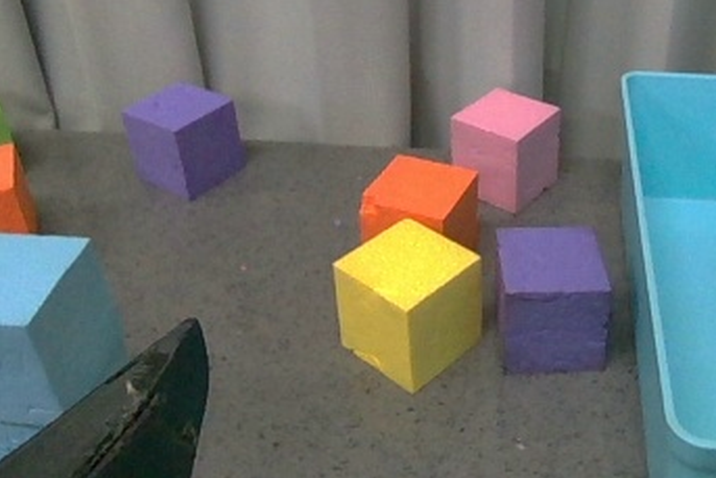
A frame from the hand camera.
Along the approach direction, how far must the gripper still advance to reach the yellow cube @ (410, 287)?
About 27.5 cm.

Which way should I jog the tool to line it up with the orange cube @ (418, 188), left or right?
Left.

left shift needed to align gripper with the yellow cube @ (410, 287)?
Yep.

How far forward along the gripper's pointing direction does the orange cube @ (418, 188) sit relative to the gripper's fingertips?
About 36.9 cm.

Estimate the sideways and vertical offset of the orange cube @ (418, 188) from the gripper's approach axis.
Left by 3.8 cm, then down by 21.2 cm.

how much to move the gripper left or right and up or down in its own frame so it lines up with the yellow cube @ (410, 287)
Left by 3.8 cm, then down by 21.4 cm.

